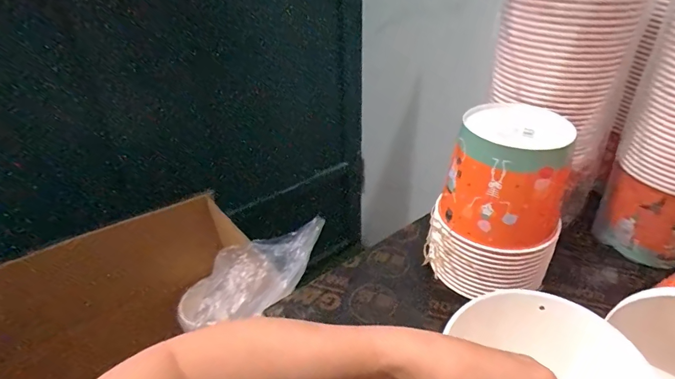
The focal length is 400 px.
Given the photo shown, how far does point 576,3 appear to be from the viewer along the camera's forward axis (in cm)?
46.0

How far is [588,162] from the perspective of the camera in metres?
0.57

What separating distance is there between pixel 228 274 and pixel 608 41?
70.4 centimetres

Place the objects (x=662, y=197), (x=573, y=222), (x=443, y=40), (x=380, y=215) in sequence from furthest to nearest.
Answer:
(x=380, y=215), (x=443, y=40), (x=573, y=222), (x=662, y=197)

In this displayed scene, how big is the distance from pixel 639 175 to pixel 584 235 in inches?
5.45

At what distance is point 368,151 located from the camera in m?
1.59

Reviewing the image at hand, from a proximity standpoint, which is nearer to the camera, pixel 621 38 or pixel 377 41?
pixel 621 38

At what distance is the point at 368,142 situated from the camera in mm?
1567

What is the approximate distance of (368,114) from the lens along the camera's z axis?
1.51 meters

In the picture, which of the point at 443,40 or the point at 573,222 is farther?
the point at 443,40

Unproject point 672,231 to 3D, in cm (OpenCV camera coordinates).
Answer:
(48.4, 6.1, 54.2)

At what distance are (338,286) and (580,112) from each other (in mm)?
407

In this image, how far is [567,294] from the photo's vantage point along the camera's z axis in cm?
53.8

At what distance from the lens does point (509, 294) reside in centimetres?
36.5

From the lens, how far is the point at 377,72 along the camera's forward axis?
1.40 metres

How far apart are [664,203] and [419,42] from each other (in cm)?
94.1

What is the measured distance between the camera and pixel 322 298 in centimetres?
55.2

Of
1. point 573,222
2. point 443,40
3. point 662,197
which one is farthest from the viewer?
point 443,40

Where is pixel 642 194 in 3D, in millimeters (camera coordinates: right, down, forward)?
(448, 8, 556)

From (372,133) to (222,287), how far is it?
947mm

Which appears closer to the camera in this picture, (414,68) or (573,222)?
(573,222)

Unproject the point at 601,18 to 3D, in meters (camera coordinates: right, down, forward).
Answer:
(0.317, -0.205, 0.463)

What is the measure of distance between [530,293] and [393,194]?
124.5 cm
